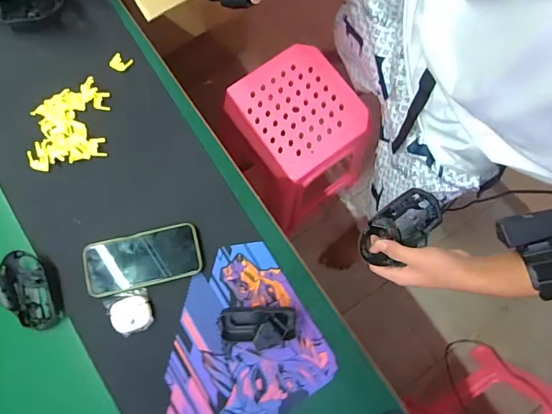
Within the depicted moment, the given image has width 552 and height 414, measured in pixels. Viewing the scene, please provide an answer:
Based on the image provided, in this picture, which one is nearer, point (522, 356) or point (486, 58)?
point (486, 58)

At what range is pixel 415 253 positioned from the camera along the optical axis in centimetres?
49.2

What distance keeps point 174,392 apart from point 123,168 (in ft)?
1.35

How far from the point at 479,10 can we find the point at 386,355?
1.09 metres

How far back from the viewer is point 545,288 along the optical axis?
442mm

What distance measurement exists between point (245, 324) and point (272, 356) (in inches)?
2.37

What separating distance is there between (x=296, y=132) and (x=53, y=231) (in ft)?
1.82

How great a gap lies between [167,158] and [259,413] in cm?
49.6

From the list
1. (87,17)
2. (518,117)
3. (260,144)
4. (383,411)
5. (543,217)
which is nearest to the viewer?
(518,117)

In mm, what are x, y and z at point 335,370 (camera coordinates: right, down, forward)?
(87, 238, 577)

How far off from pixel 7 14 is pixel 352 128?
71.7 cm

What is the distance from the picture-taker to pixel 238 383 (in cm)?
57.1

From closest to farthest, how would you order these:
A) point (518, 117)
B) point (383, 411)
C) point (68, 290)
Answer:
point (518, 117) → point (383, 411) → point (68, 290)

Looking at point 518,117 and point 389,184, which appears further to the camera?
point 389,184

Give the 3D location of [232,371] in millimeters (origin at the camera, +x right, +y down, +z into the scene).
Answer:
(-62, 238, 572)

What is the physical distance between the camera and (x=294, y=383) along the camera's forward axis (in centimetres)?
57.2

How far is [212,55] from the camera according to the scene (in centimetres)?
147.0

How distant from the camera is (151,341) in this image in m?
0.66

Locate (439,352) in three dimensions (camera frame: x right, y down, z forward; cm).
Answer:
(53.7, 48.1, 130.5)

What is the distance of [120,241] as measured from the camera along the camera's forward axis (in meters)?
0.60

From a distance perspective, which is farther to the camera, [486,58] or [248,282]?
[248,282]

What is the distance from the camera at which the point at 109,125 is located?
737 millimetres

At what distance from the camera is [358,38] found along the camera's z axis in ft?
2.68
